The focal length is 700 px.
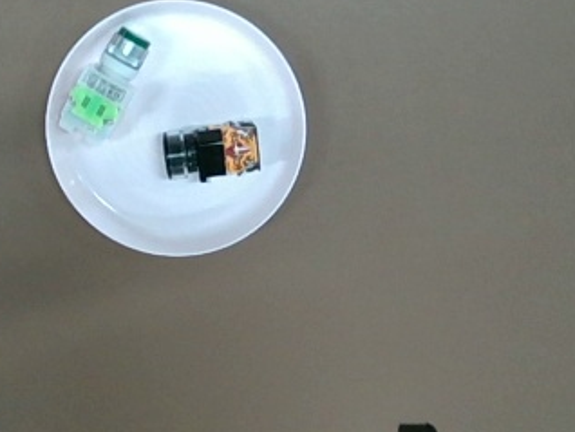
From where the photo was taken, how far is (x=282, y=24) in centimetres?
49.3

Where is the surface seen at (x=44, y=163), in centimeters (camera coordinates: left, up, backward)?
(17.9, 3.8, -50.1)

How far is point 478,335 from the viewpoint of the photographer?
1.884 ft

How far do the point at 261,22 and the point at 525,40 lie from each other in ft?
0.631

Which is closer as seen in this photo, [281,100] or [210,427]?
[281,100]

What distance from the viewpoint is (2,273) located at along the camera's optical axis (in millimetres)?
520

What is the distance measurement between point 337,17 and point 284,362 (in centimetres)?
26.9

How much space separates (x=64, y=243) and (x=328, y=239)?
20.0 centimetres

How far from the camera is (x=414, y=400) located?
58.4 centimetres

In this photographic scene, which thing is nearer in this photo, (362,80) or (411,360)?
(362,80)

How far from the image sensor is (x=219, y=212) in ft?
1.711

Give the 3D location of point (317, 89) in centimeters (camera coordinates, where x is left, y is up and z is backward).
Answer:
(-2.1, 9.2, -50.8)

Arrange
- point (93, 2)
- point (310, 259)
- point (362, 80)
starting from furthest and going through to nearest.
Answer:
1. point (310, 259)
2. point (362, 80)
3. point (93, 2)

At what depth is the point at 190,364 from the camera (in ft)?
1.823

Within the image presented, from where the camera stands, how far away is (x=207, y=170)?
49.0cm

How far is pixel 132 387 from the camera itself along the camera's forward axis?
0.556 metres

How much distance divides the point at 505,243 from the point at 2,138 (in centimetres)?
38.8

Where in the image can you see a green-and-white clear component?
[98,94]

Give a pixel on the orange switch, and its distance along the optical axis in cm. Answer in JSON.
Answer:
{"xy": [214, 150], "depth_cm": 48.6}

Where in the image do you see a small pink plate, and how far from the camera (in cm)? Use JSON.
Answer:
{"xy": [181, 221], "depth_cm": 52.1}
